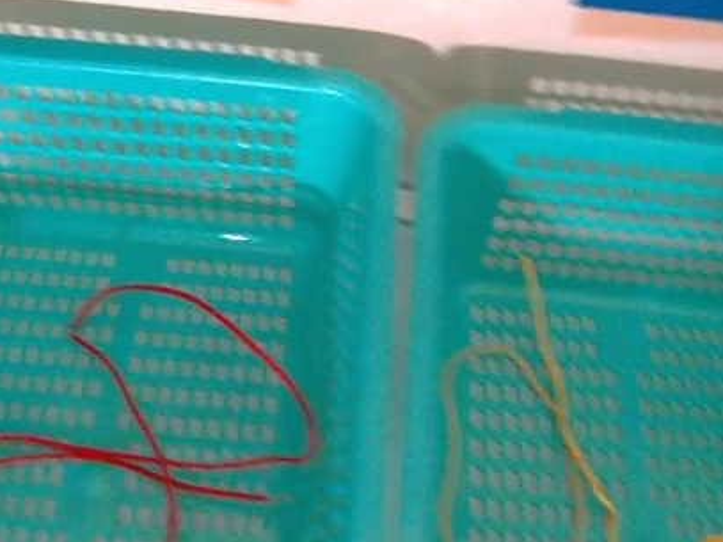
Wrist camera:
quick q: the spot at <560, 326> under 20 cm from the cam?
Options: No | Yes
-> No
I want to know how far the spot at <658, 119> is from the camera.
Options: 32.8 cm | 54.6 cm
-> 32.8 cm
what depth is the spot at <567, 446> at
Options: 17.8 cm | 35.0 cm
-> 35.0 cm
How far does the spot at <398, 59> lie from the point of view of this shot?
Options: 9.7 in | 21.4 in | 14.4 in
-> 14.4 in
